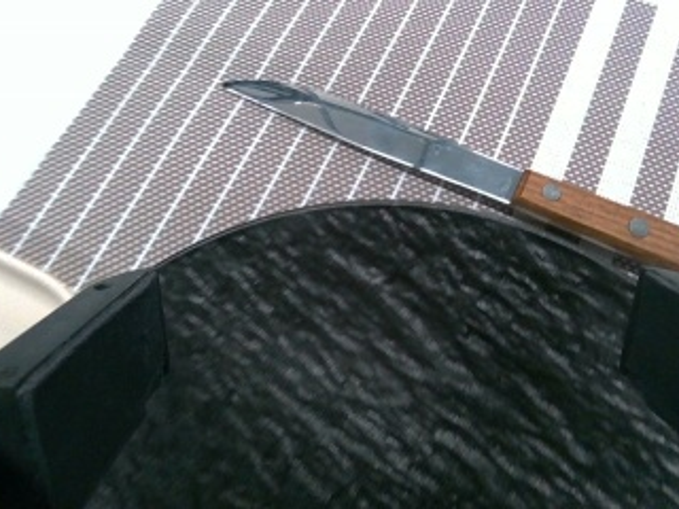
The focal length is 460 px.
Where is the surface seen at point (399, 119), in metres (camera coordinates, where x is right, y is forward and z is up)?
(0.021, 0.160, 0.047)

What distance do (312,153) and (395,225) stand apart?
1.93 inches

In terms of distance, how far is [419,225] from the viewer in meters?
0.12

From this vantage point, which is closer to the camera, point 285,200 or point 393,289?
point 393,289

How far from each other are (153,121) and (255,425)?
11.1cm

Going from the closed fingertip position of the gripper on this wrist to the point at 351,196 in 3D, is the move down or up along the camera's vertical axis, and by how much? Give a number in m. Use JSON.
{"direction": "up", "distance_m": 0.026}

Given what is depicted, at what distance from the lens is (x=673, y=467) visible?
10.9 centimetres

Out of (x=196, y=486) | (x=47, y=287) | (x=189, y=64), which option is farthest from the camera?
(x=189, y=64)

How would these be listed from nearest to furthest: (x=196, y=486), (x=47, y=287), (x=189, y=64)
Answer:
1. (x=196, y=486)
2. (x=47, y=287)
3. (x=189, y=64)

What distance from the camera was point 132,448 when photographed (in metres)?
0.11

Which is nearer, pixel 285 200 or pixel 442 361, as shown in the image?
pixel 442 361

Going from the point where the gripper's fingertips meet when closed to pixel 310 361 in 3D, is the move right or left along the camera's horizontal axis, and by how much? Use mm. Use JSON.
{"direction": "left", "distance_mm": 19}

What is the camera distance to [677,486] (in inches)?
4.27

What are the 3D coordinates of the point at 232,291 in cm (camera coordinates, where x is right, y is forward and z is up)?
(-2.8, 12.2, -1.0)

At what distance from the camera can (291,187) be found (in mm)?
154

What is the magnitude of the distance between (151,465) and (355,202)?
0.274ft

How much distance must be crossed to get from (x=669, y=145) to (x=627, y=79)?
29 millimetres

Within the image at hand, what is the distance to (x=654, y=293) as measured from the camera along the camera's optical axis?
8.2 centimetres

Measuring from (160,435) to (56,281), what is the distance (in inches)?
2.60

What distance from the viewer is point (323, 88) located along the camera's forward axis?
166mm

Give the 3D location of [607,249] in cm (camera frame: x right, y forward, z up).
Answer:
(8.1, 13.7, 0.2)

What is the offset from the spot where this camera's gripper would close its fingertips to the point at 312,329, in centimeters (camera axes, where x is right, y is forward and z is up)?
(-1.8, 1.0, -1.4)

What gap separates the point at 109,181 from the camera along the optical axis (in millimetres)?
157

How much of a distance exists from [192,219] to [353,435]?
0.278 feet

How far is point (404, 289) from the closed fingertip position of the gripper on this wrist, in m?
0.01

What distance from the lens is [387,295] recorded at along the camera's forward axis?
12.5 centimetres

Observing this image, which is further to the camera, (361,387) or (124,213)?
(124,213)
